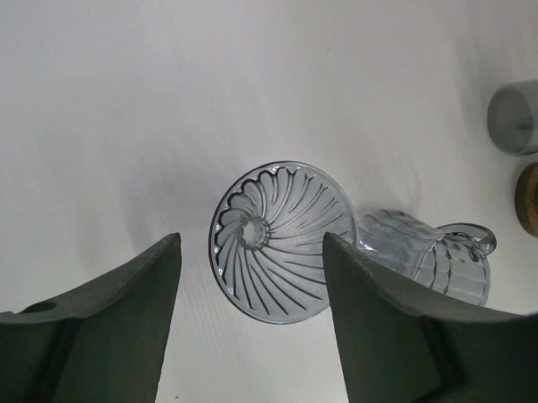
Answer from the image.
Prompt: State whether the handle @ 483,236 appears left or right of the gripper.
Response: right

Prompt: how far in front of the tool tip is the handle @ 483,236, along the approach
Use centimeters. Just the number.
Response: 8.1

